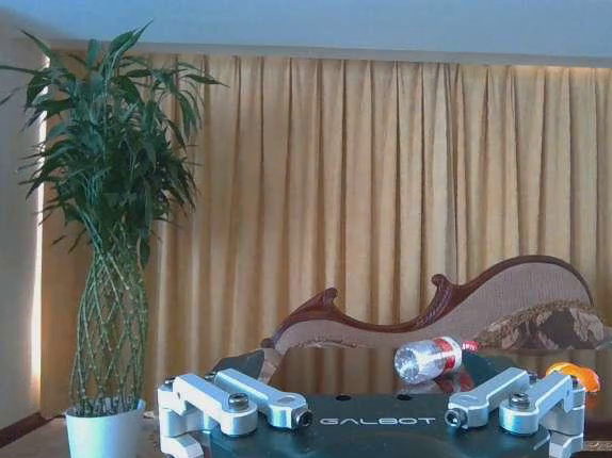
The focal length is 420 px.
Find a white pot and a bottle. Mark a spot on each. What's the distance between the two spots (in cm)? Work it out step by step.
White pot: at (102, 442), depth: about 179.5 cm
Bottle: at (420, 361), depth: about 65.2 cm
Difference across the image: about 132.5 cm
Depth difference = 179.5 - 65.2 = 114.3 cm
Total distance = sqrt(difference across the image^2 + depth difference^2) = sqrt(132.5^2 + 114.3^2) = 175.0 cm
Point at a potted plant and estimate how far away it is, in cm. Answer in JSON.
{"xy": [112, 164], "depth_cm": 180.4}
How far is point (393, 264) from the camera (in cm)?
265.1
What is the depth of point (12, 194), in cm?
233.1
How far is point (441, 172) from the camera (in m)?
2.638
